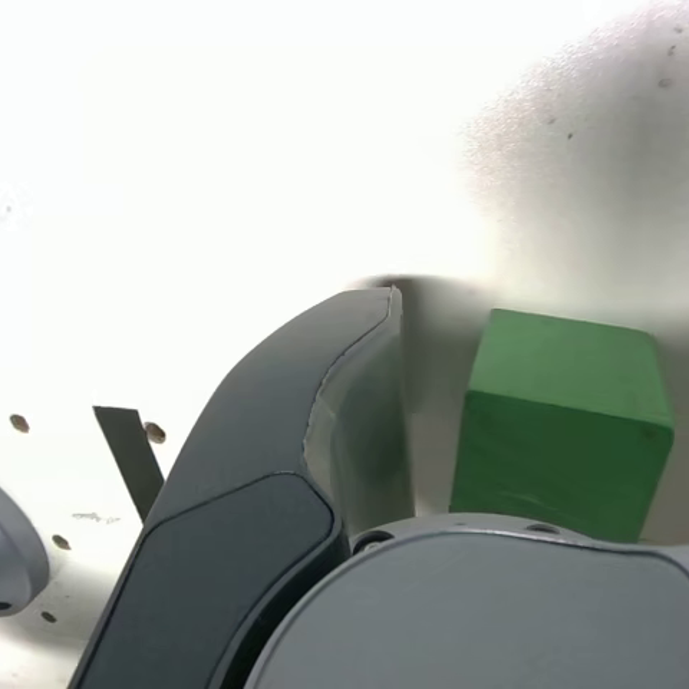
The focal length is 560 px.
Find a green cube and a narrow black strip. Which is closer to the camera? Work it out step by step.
Green cube: at (560, 428), depth ~ 10.8 cm
Narrow black strip: at (128, 454), depth ~ 20.9 cm
Comparison: 10.8 < 20.9
Closer: green cube
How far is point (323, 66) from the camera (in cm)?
12.7
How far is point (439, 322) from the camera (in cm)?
14.9
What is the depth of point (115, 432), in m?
0.205
